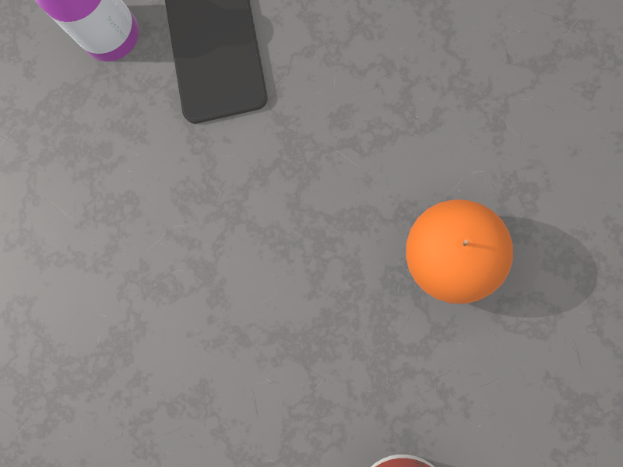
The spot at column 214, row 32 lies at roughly 20 in from the camera.
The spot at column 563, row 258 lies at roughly 18 in from the camera.
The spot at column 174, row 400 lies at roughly 18 in from the camera.
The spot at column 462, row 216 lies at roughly 16 in from the camera.
